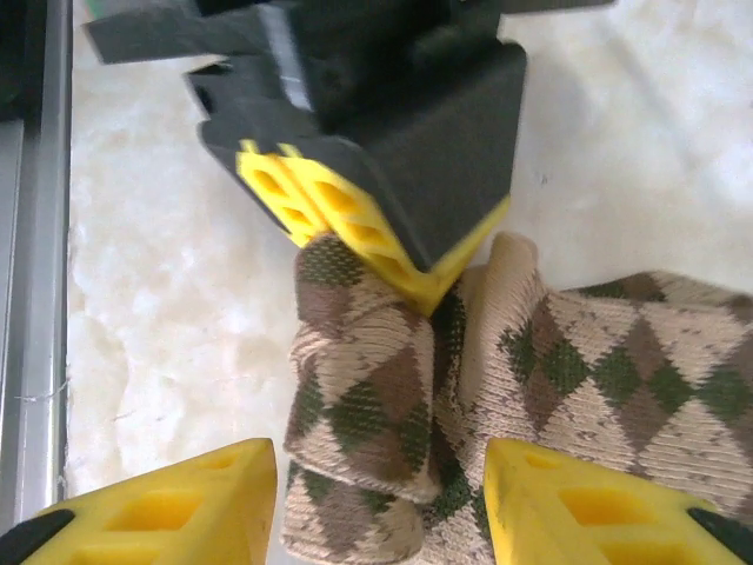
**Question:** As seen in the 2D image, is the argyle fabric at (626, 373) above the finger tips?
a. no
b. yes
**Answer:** b

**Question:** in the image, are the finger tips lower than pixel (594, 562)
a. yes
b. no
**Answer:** b

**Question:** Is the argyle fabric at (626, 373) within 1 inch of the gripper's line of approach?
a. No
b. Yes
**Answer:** a

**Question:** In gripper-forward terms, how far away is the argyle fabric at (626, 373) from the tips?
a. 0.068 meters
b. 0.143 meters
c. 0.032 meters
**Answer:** c

